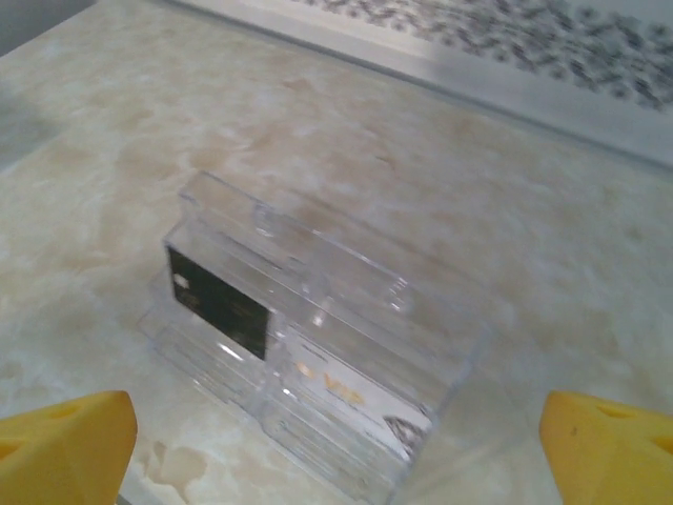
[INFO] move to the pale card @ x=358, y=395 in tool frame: right: 12 mm, down: 94 mm, forward: 102 mm
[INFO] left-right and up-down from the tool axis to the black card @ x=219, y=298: left: 74 mm, down: 65 mm
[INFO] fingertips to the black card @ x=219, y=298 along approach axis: 156 mm
